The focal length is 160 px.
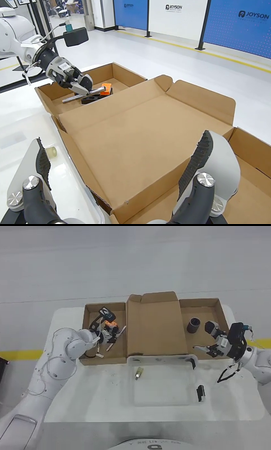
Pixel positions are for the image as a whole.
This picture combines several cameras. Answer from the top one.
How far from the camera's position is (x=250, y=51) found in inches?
101.19

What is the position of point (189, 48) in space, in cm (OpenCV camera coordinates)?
(98.9, -119.1, 316.7)

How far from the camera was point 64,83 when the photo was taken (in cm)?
41.1

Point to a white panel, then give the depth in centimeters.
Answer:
(178, 10), 319.5 centimeters

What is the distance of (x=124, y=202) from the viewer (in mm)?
220

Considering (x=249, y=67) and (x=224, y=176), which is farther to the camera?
(x=249, y=67)

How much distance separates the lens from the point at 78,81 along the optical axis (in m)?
0.455

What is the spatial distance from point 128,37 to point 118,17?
3.048 feet

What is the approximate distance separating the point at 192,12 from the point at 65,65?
3.297 metres

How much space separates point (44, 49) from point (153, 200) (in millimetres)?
430

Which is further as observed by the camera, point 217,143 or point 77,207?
point 77,207

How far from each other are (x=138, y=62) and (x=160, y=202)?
2.637 metres

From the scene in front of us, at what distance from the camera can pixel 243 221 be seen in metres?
0.253

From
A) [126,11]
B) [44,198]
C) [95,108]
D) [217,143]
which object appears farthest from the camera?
[126,11]

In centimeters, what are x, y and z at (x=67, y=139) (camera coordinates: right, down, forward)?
(-14.2, 5.8, 30.8)

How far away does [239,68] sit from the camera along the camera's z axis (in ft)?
7.944

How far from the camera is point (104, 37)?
405.9cm

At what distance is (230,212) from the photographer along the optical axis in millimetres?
265
